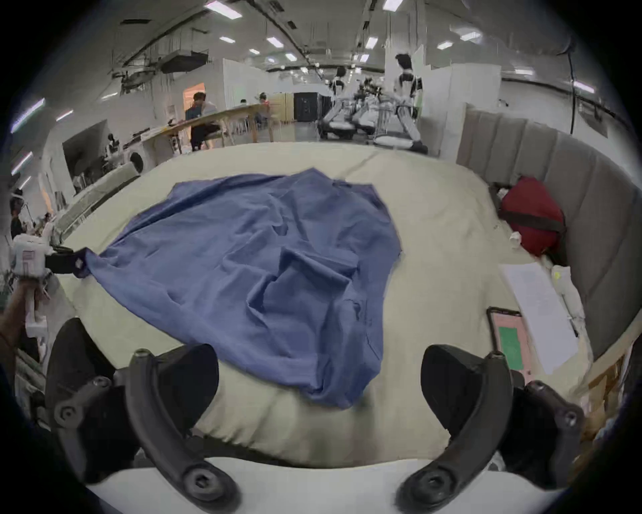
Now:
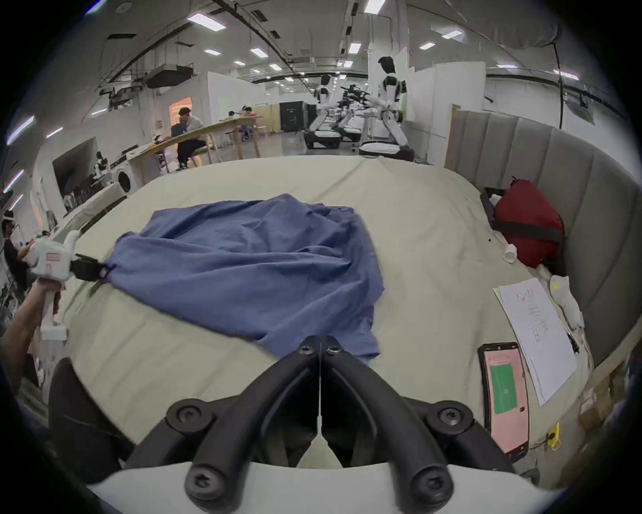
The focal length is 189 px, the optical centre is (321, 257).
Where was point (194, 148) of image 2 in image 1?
[207, 133]
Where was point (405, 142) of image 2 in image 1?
[418, 138]
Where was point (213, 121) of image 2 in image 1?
[228, 107]
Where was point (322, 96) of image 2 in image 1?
[337, 88]
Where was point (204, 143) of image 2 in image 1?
[218, 127]
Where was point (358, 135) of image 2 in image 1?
[373, 128]
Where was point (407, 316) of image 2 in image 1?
[423, 274]
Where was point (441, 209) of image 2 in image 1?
[451, 196]
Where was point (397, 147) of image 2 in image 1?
[411, 141]
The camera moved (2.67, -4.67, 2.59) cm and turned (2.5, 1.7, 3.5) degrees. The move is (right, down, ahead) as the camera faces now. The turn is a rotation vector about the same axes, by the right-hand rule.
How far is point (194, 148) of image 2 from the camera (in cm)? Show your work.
In image 1: (207, 133)
Lens distortion: too large to triangulate
Depth by eye ≈ 224.7 cm
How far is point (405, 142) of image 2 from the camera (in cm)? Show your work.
In image 1: (418, 138)
Lens distortion: too large to triangulate
Depth by eye ≈ 195.2 cm
